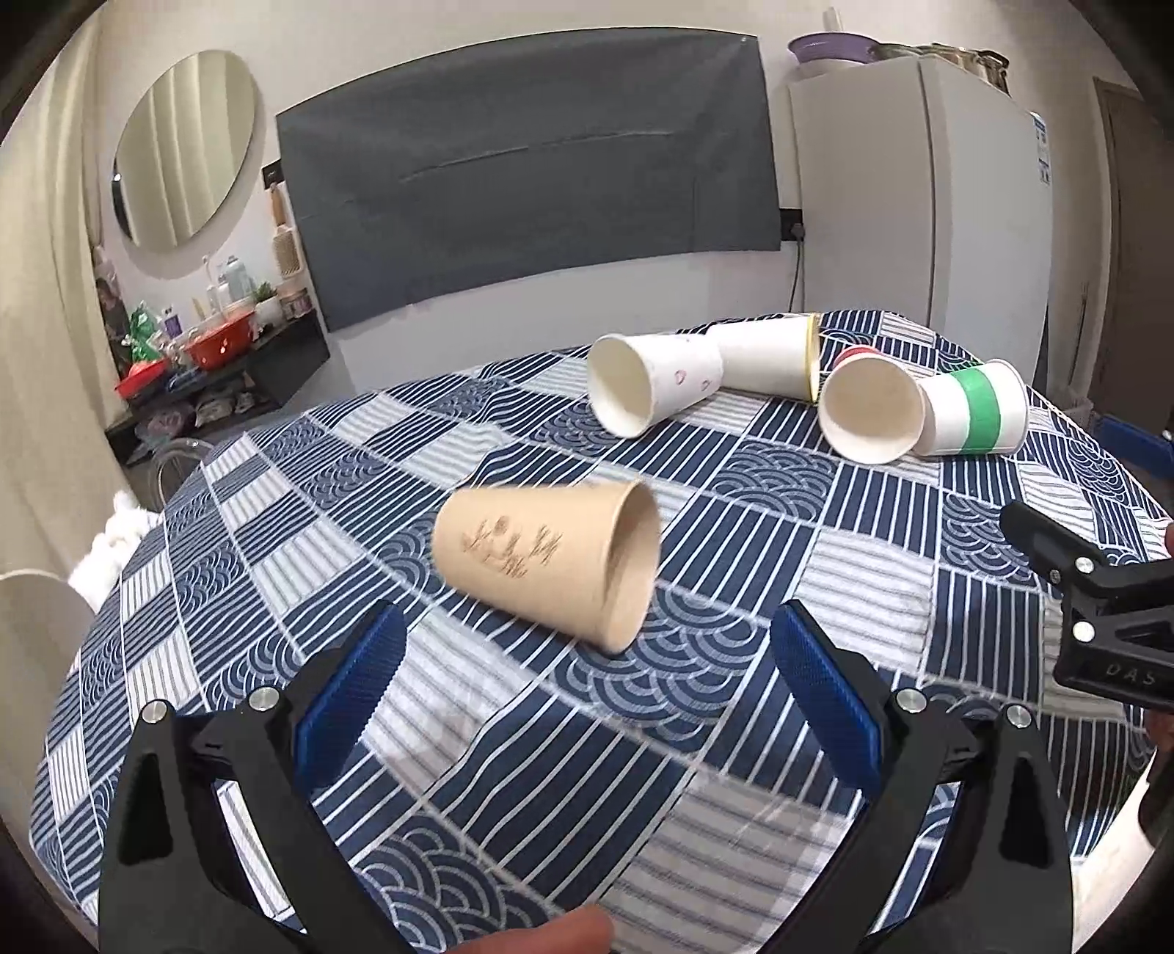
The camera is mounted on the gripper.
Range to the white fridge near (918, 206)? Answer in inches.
21.0 inches.
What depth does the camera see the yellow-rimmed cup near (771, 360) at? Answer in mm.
313 millimetres.
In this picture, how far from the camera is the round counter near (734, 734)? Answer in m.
0.143 metres.
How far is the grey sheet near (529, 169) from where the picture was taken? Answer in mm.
798 millimetres.
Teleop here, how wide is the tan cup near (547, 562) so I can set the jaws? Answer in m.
0.057 metres.
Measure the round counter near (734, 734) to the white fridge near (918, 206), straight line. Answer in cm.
89.1 centimetres.
